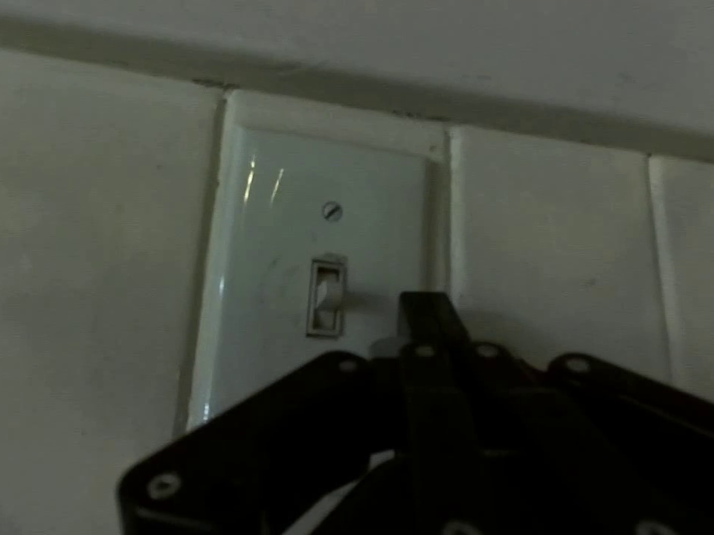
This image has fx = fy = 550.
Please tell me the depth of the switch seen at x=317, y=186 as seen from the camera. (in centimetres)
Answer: 18.4cm.
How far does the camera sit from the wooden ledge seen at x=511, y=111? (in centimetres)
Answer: 20.3cm.
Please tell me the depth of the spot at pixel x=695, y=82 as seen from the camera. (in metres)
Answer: 0.220m.
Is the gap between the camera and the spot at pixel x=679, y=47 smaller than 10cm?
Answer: No.
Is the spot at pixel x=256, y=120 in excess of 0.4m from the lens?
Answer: No.
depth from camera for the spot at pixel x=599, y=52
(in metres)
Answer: 0.212m.
